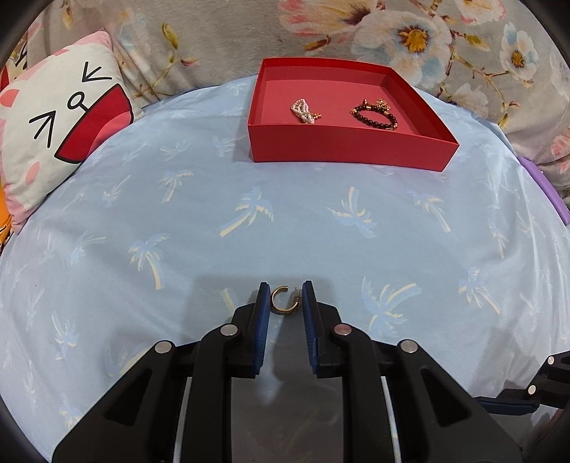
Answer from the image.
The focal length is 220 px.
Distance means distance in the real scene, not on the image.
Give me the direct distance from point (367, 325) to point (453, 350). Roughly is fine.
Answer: 7 cm
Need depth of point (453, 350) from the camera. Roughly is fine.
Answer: 10 cm
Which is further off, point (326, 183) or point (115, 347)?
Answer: Point (326, 183)
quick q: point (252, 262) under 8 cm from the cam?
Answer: No
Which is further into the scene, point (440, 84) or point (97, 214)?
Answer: Point (440, 84)
